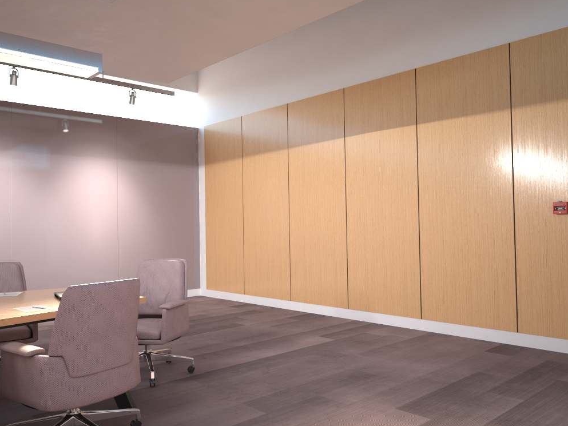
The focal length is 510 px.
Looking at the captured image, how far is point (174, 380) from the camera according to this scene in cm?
408

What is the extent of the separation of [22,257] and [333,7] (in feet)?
18.1

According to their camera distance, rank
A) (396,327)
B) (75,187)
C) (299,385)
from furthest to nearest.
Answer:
(75,187), (396,327), (299,385)

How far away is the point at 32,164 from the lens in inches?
287

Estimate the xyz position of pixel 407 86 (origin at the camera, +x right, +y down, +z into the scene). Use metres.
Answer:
(1.46, -1.49, 5.99)

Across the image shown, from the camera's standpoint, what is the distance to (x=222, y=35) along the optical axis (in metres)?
4.93

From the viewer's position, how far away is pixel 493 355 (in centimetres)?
470

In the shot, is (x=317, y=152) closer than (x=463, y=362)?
No

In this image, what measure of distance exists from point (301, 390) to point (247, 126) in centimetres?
522

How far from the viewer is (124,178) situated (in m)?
8.22

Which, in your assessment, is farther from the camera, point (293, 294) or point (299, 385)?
point (293, 294)

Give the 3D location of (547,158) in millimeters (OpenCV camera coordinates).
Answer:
(2515, -525, 4858)

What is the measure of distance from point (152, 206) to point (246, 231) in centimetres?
172

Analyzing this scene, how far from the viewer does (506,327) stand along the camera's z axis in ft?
16.8

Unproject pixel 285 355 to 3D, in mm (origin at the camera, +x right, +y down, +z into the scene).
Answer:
(11, 1354, 4826)

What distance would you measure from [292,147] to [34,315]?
5.02 m

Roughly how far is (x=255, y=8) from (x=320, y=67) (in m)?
2.80

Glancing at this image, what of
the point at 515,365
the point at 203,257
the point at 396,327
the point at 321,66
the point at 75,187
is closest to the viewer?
the point at 515,365

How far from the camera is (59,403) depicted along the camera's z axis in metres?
2.53

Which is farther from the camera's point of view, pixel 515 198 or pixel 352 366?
pixel 515 198

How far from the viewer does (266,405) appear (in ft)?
11.4

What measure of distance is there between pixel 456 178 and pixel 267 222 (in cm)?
317

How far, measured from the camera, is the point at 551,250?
4.83m
